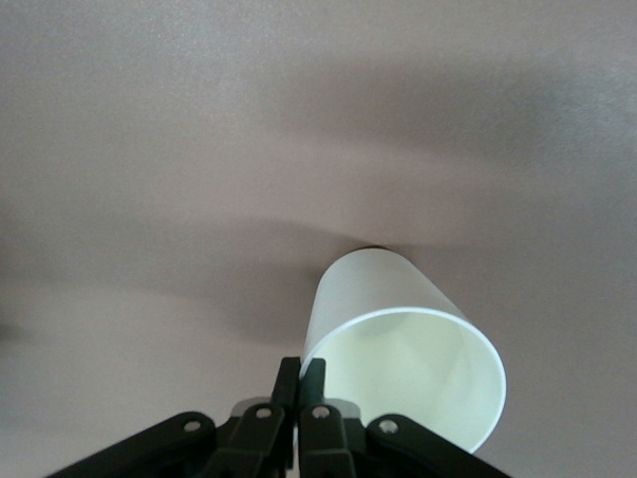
The spot at pixel (553,320) is at a depth of 22 cm.
The spot at pixel (207,356) is at a depth of 25 cm.
The spot at pixel (516,258) is at a depth of 21 cm.
The spot at pixel (584,428) is at a depth of 25 cm.
The spot at pixel (195,379) is at a depth of 25 cm.
The spot at pixel (138,344) is at a depth of 25 cm.
The segment joining the spot at pixel (207,356) and the spot at pixel (516,258) has a length of 18 cm.
The depth at the spot at pixel (411,142) is 19 cm.
